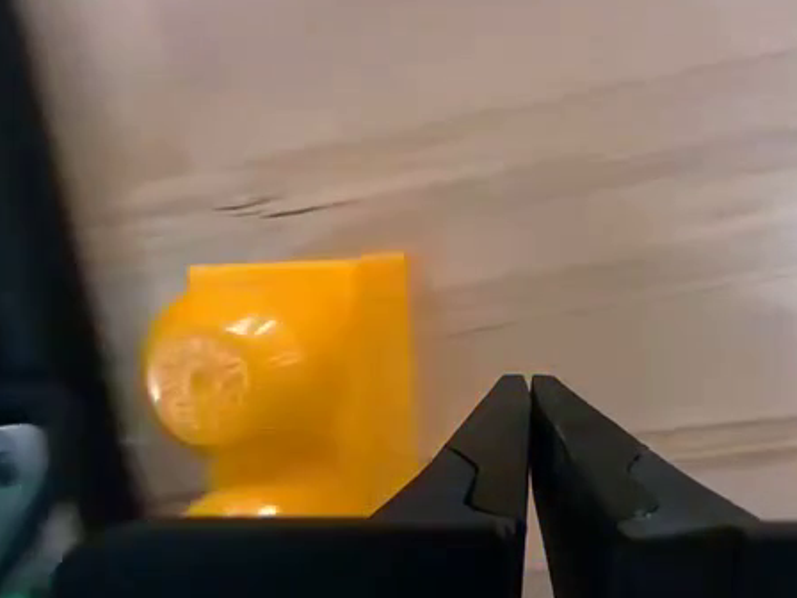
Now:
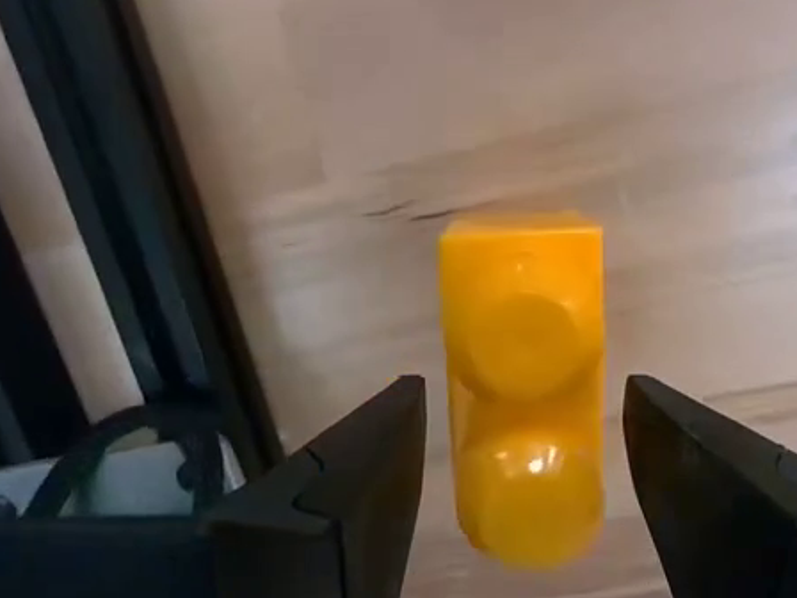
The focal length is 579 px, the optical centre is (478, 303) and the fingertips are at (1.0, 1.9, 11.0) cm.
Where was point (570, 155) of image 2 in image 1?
[428, 157]
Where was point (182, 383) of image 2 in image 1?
[2, 364]
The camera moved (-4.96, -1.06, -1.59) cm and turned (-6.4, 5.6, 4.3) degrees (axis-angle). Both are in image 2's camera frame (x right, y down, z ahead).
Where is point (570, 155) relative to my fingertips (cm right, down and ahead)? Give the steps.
Match in image 1: (428, 157)
Lens distortion: small
With the camera's turn undone = (428, 157) rotated by (6.4, -5.6, -4.3) degrees = (354, 90)
Shift in x = 354 - 570 = -216 px
Pixels from centre = 354 - 478 = -124 px
Depth = (focal length · move right - pixels from centre · move ahead) / shift = (579 · (-4.96) - (-124) · (-1.59)) / (-216) = (-2871.84 - 197.16) / (-216) = -3069 / (-216) = 14.2 cm
Right of the camera = (x - centre x) · depth / focal length = (570 - 478) · 14.2 / 579 = 2.3 cm
Down from the camera = (y - centre y) · depth / focal length = (155 - 303) · 14.2 / 579 = -3.6 cm
Offset = (right, down, depth) - fingertips = (2.3, -3.6, 14.2) - (1.0, 1.9, 11.0) = (1.3, -5.5, 3.2) cm
Would the fingertips close on that exact spot? no
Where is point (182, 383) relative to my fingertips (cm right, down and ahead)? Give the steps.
Match in image 1: (2, 364)
Lens distortion: small
With the camera's turn undone = (2, 364) rotated by (6.4, -5.6, -4.3) degrees = (-92, 342)
Shift in x = -92 - 182 = -274 px
Pixels from centre = -92 - 478 = -570 px
Depth = (focal length · move right - pixels from centre · move ahead) / shift = (579 · (-4.96) - (-570) · (-1.59)) / (-274) = (-2871.84 - 906.3) / (-274) = -3778.14 / (-274) = 13.8 cm
Right of the camera = (x - centre x) · depth / focal length = (182 - 478) · 13.8 / 579 = -7.1 cm
Down from the camera = (y - centre y) · depth / focal length = (383 - 303) · 13.8 / 579 = 1.9 cm
Offset = (right, down, depth) - fingertips = (-7.1, 1.9, 13.8) - (1.0, 1.9, 11.0) = (-8.1, 0.0, 2.8) cm
Would the fingertips close on that exact spot? no
